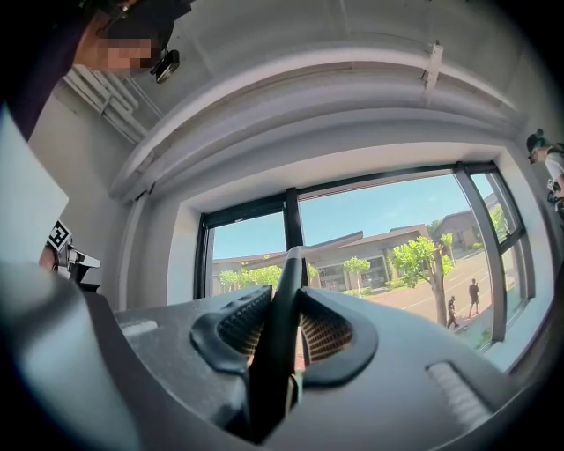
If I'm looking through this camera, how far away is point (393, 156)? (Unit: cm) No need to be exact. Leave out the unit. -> 63
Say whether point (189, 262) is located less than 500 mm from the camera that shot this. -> no
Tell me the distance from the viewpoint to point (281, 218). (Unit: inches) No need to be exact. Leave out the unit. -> 38
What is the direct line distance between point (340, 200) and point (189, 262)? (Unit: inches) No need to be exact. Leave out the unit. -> 50
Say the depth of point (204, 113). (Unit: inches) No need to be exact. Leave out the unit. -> 20
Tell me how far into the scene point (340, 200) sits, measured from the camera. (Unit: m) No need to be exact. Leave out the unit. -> 0.87
